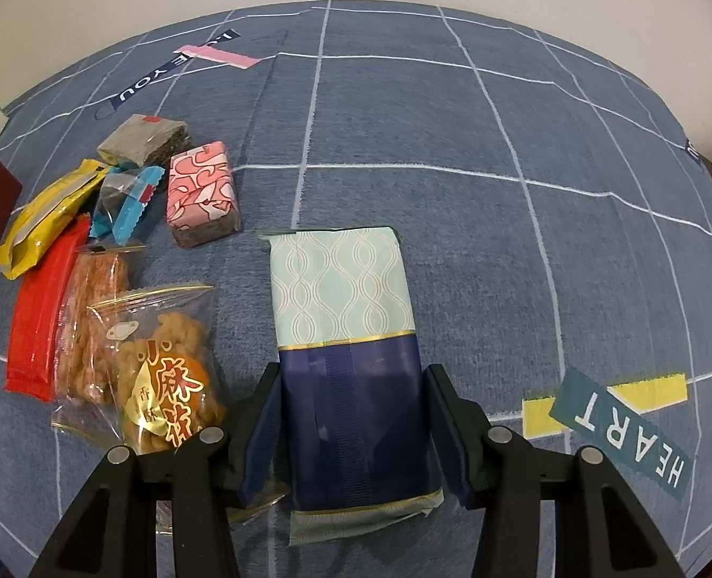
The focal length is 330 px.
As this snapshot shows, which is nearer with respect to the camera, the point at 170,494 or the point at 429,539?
the point at 170,494

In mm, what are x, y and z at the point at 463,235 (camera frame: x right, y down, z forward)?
(52, -26, 150)

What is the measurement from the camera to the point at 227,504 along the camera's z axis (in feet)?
0.202

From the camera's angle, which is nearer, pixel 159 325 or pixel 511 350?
pixel 159 325

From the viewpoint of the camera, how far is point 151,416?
0.294ft

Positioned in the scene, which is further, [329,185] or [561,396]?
[329,185]

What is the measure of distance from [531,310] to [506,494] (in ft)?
0.331

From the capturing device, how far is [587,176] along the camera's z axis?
171 millimetres

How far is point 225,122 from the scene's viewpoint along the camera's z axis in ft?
0.590

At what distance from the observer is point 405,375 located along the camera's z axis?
109mm

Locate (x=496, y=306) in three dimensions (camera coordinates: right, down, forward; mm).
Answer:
(63, 8, 137)

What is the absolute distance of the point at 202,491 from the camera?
0.055 meters

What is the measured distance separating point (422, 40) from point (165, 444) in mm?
330

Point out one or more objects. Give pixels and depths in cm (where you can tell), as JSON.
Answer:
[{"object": "blue checked cloth", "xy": [462, 192], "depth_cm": 16.0}, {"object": "red packet", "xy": [41, 320]}, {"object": "pink patterned block", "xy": [203, 195], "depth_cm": 13.1}, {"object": "blue-edged clear wrapper", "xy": [129, 204]}, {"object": "grey wrapped block", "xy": [142, 141], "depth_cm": 14.1}]

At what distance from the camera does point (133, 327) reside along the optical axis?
10.7 cm

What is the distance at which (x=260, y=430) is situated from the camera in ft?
0.265

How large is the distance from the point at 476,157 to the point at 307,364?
0.481ft

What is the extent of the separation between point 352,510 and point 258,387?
0.175 feet
